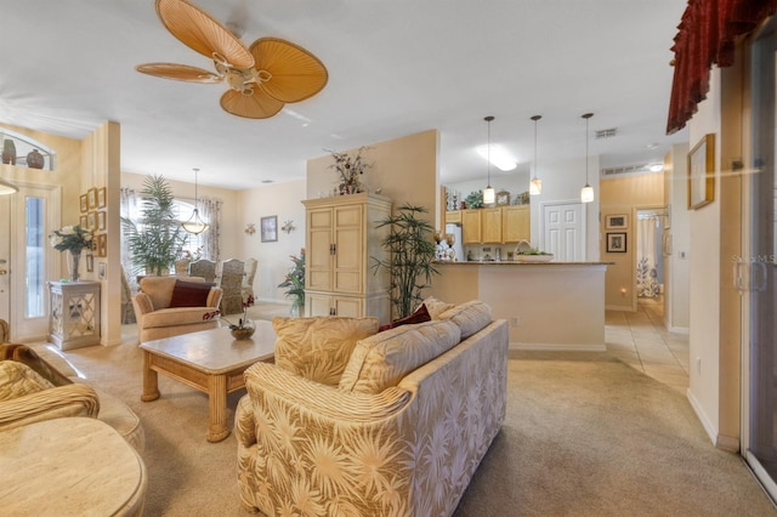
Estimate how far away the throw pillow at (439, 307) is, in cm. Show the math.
Opposite edges: (431, 319), (454, 304)
Actual size ≈ 15.3 cm
Apparent size = √((454 - 431)² + (319 - 304)²) = 27 px
Focal length ≈ 340 px
Depth = focal length × actual size / apparent size = 340 × 15.3 / 27 = 192.7 cm
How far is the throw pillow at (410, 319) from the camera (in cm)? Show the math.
Opposite edges: (380, 332), (426, 306)
Actual size ≈ 27.6 cm
Apparent size = √((426 - 380)² + (332 - 306)²) = 53 px
Depth = focal length × actual size / apparent size = 340 × 27.6 / 53 = 177.1 cm
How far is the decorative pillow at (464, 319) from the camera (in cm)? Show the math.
Opposite edges: (437, 317), (492, 320)
Actual size ≈ 29.6 cm
Apparent size = √((492 - 437)² + (320 - 317)²) = 55 px
Depth = focal length × actual size / apparent size = 340 × 29.6 / 55 = 183.0 cm
